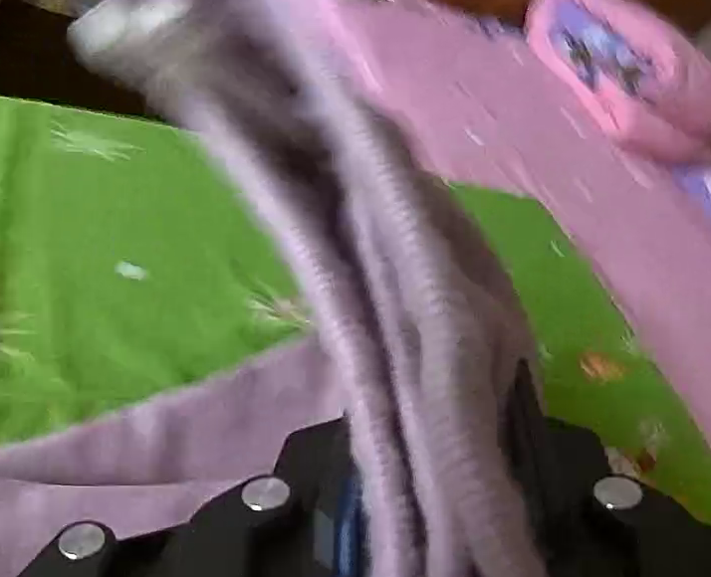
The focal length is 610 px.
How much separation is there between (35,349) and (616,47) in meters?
1.500

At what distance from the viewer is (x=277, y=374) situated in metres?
0.338

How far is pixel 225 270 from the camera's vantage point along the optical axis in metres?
0.409

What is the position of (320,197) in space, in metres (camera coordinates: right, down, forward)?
(-0.006, -0.016, 0.106)

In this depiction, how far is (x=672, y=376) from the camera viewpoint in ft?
2.543

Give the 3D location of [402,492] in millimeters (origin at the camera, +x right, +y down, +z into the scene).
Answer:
(6, 29, 84)

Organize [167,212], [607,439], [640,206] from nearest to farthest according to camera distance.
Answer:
[167,212], [607,439], [640,206]

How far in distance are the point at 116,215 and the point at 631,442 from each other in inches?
17.58

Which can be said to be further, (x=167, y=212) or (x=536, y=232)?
(x=536, y=232)

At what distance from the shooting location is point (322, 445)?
9.4 centimetres

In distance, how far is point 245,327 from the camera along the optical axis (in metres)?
0.384

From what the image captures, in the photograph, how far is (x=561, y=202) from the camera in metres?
0.991

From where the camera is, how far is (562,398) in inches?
19.03

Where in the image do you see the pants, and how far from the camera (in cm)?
(390, 329), 9.8 cm

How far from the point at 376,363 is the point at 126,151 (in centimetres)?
39.9

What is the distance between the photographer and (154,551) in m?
0.078

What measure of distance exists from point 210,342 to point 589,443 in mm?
298

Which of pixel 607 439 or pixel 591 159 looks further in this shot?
pixel 591 159
